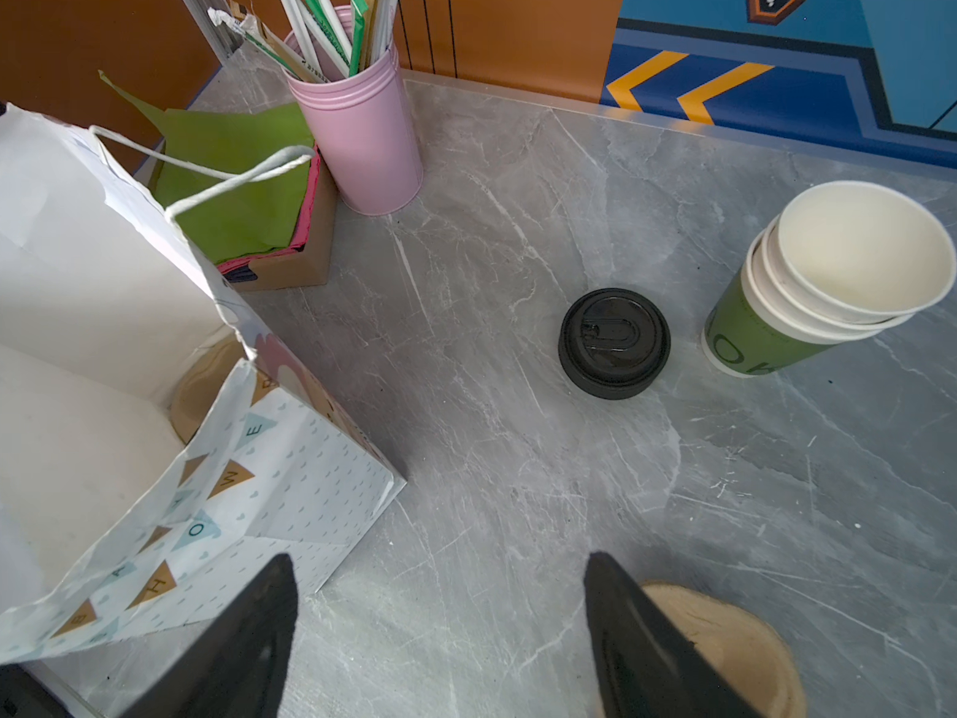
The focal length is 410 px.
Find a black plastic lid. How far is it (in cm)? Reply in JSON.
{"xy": [614, 332], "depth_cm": 34.8}
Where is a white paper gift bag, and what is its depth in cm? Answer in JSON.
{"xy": [58, 532], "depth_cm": 18.8}
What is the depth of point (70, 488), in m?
0.219
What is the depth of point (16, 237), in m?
0.233
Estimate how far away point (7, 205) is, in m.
0.222
